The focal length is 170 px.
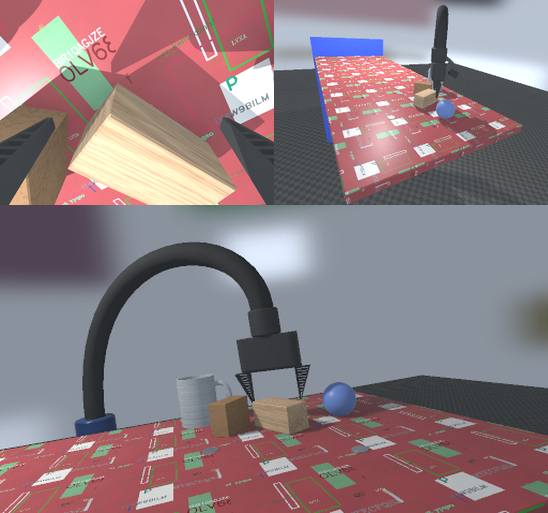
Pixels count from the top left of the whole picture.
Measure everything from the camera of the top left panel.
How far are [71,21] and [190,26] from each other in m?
0.079

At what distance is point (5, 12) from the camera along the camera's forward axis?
105mm

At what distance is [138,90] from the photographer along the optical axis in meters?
0.131

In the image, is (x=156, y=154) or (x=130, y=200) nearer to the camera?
(x=156, y=154)

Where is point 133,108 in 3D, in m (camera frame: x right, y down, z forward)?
(-0.003, 0.004, 0.107)

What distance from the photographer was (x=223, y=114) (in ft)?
0.472

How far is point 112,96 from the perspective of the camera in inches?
4.26

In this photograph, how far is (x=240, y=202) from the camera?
19.9 centimetres

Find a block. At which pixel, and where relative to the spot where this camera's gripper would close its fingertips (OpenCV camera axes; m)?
(148, 155), offset (0.007, 0.019, 0.001)

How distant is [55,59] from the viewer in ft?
0.390

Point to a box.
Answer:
[48, 162]

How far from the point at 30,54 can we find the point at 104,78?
0.177 feet

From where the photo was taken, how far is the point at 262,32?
0.379 ft

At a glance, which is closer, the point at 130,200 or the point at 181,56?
the point at 181,56

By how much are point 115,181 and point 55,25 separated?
0.358ft

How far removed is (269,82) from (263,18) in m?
0.050

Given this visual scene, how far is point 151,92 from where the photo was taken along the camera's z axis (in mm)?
133

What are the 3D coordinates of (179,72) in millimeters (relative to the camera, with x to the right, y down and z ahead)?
(32, -23, 126)

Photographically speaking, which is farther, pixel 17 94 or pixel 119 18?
pixel 17 94
